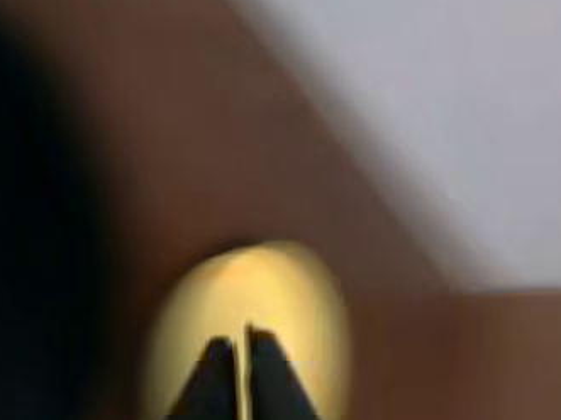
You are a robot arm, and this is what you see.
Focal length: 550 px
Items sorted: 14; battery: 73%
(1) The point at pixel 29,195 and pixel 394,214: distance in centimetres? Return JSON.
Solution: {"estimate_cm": 47.7}
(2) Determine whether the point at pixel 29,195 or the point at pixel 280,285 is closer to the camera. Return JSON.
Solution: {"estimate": "point at pixel 29,195"}
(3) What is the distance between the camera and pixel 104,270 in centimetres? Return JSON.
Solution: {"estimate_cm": 34.9}
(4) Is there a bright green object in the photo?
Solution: No, there isn't.
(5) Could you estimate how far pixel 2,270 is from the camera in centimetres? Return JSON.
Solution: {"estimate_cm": 30.2}
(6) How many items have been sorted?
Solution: 14 items
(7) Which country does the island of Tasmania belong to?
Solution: Tasmania belongs to Australia.
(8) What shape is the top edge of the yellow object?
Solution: Rounded
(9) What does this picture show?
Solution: A very blurry close-up shows a yellow object behind dark gripper tips, with a brown surface, a pale grey area at the upper right and a black shape on the left.
